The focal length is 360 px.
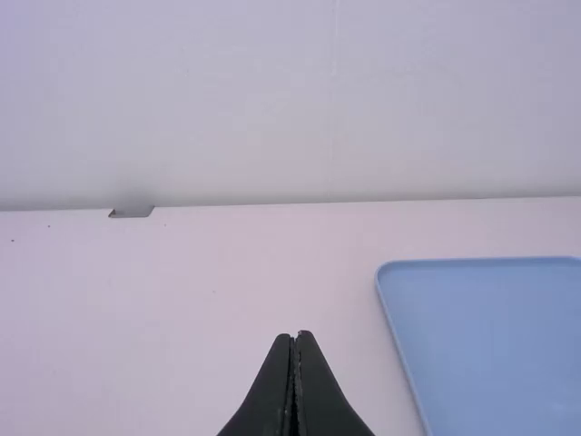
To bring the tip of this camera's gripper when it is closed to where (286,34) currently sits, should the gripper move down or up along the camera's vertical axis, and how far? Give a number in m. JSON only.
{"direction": "up", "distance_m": 0.286}

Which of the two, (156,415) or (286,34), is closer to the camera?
(156,415)

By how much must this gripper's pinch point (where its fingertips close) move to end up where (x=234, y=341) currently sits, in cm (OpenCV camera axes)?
(-5.5, 7.9, 24.6)

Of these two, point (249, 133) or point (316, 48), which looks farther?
point (249, 133)

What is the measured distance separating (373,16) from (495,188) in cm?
34.3

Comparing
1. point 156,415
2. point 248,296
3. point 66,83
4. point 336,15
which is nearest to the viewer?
point 156,415

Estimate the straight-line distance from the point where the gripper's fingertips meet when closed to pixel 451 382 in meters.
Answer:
0.258

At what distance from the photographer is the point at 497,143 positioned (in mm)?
556

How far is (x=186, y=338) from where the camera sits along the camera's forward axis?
1.133 ft

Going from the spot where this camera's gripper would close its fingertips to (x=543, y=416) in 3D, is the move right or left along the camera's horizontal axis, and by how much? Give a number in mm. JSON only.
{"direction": "right", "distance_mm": 191}

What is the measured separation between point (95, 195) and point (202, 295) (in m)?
0.325

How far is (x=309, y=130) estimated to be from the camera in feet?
1.777

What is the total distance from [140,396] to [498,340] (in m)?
0.324

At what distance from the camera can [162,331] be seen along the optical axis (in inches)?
13.87

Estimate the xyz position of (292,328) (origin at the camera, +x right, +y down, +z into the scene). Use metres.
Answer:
(0.001, 0.106, 0.355)

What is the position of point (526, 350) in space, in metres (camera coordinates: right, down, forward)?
(0.214, 0.116, 0.321)

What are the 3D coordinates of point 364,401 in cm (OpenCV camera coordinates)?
(5.9, 14.5, 28.7)

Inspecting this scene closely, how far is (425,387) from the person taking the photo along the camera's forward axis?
29.0 cm

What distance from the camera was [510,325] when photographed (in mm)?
345

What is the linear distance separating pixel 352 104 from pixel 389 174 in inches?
5.22

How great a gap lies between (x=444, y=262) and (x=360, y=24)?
328mm

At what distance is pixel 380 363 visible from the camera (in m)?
0.317

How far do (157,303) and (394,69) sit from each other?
0.436 m

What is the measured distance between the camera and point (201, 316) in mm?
370

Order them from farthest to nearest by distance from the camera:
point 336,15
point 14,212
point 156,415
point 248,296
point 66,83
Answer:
1. point 14,212
2. point 66,83
3. point 336,15
4. point 248,296
5. point 156,415

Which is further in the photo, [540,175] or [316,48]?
[540,175]

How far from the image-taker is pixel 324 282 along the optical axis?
0.412 meters
